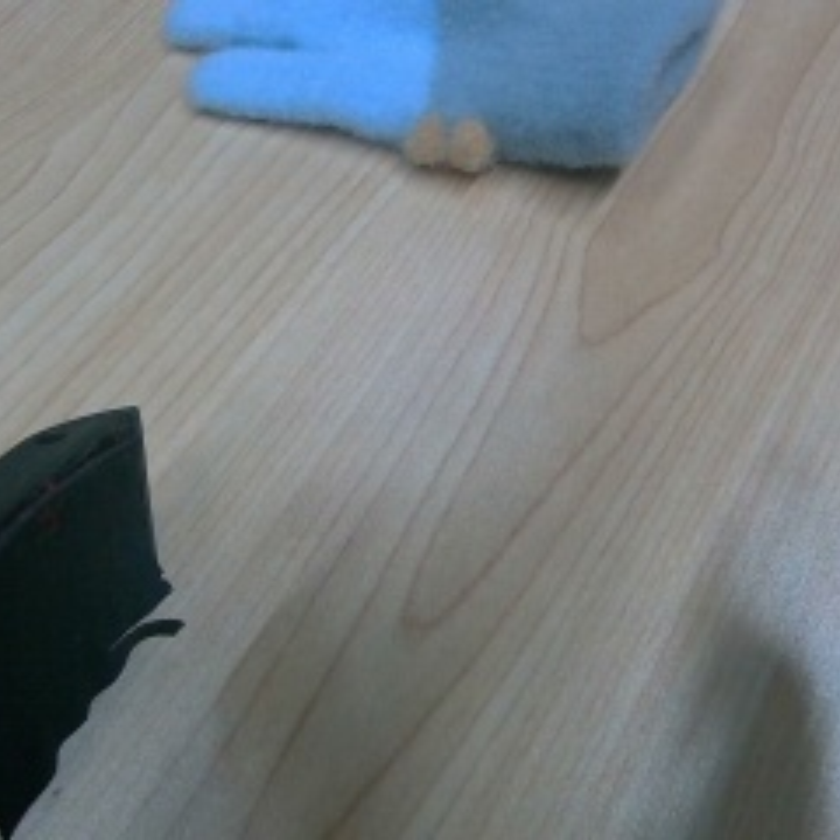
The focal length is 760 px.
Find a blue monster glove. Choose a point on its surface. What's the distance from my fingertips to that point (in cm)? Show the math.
Where the fingertips would meet: at (495, 471), depth: about 11.4 cm
Blue monster glove: at (474, 82), depth: about 15.5 cm
Forward = object depth - fingertip depth = 15.5 - 11.4 = 4.1 cm
Right of the fingertips: about -0.1 cm
Down from the fingertips: about -7.7 cm
Distance = sqrt(forward^2 + right^2 + down^2) = sqrt(4.1^2 + (-0.1)^2 + (-7.7)^2) = 8.7 cm
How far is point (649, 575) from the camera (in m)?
0.11
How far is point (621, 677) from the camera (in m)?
0.11
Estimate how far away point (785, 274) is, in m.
0.14
